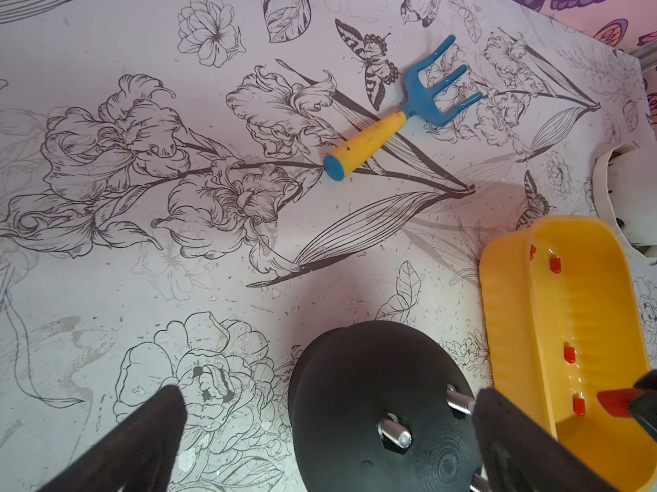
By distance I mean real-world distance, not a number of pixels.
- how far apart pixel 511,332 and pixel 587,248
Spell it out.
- sixteen centimetres
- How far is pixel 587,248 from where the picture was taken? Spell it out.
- thirty-four centimetres
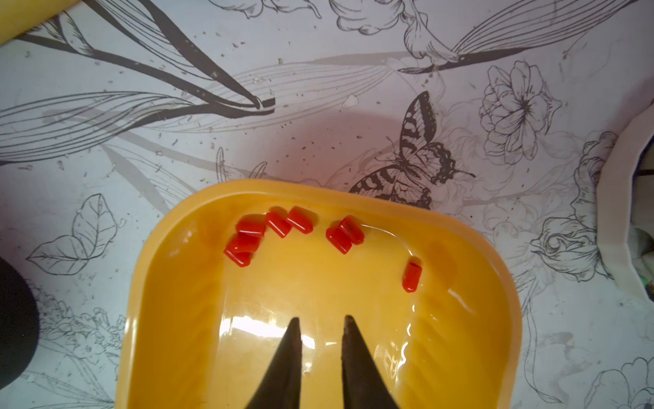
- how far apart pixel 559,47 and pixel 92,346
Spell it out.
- thirty-eight centimetres
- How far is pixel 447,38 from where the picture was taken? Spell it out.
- sixteen centimetres
